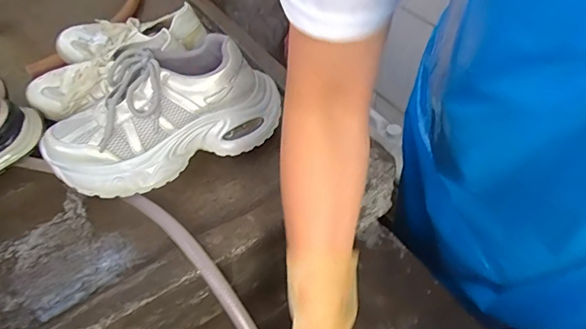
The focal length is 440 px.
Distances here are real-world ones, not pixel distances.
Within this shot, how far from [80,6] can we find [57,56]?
0.368 m

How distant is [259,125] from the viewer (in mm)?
543

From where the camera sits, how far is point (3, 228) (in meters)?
0.571

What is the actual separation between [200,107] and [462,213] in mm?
335

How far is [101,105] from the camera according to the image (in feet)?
1.629

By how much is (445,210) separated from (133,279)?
15.13 inches

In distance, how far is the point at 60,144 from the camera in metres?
0.481

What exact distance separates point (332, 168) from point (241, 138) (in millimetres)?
214

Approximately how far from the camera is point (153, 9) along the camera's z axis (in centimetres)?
86.8

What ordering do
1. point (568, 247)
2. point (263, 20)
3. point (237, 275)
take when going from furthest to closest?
point (263, 20)
point (237, 275)
point (568, 247)

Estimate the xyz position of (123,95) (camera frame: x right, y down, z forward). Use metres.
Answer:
(-0.190, -0.077, 0.495)

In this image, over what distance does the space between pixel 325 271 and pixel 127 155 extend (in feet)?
0.878

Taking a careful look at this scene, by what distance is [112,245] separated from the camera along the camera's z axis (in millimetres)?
498

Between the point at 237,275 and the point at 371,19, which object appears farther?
the point at 237,275

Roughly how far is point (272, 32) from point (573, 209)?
1219 mm

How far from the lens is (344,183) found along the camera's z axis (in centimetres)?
35.6

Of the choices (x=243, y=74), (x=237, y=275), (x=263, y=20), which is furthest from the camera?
(x=263, y=20)

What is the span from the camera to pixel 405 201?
0.641 meters

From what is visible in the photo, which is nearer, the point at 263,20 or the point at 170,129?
the point at 170,129

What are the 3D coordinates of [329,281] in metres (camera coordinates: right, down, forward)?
(0.029, 0.092, 0.349)

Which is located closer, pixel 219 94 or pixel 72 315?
pixel 72 315

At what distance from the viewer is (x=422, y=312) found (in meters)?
0.531

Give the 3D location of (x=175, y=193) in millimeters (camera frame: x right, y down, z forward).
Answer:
(-139, 34, 523)
